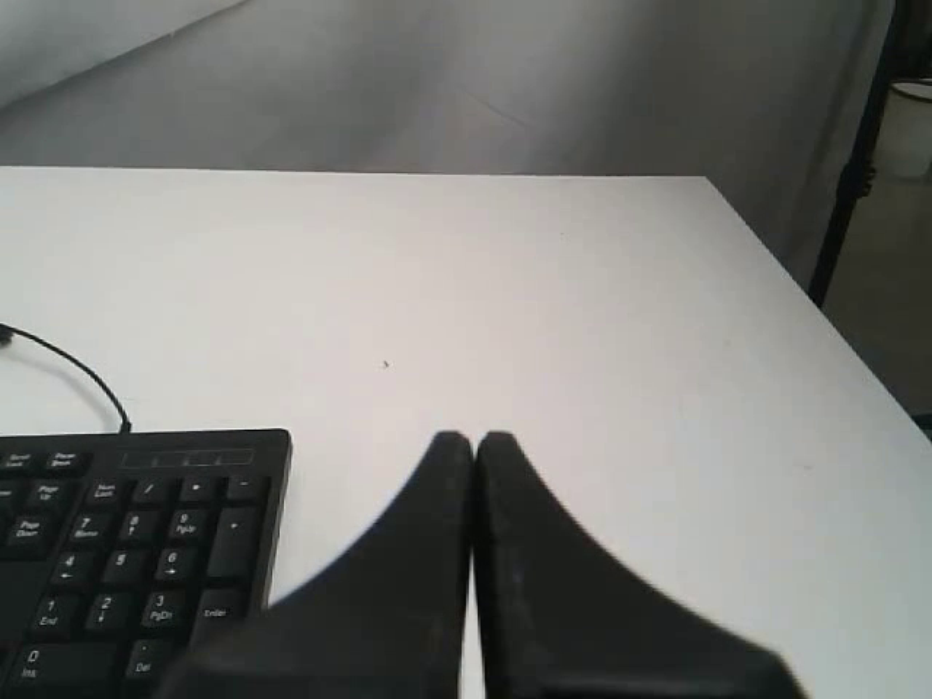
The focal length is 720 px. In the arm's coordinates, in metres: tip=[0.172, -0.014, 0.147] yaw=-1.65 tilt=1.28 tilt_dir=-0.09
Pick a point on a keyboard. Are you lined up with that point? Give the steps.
Keyboard: pixel (130, 548)
Spot straight below the gripper: below the image
Error right in the image: about -0.127 m
Error up in the image: about 0.100 m
Image right, in the arm's axes = (cos(yaw), sin(yaw)) = (cos(-1.65), sin(-1.65)) = (-0.079, -0.997)
Image up, in the arm's axes = (-sin(yaw), cos(yaw)) = (0.997, -0.079)
Move = error right * image right + error up * image up = -0.127 * (-0.079, -0.997) + 0.100 * (0.997, -0.079) = (0.110, 0.119) m
Goal = tip + move = (0.172, -0.014) + (0.110, 0.119) = (0.282, 0.105) m
Length of the move = sqrt(0.110^2 + 0.119^2) = 0.162 m
Lined up (within 0.02 m)? 0.162 >= 0.02, so no
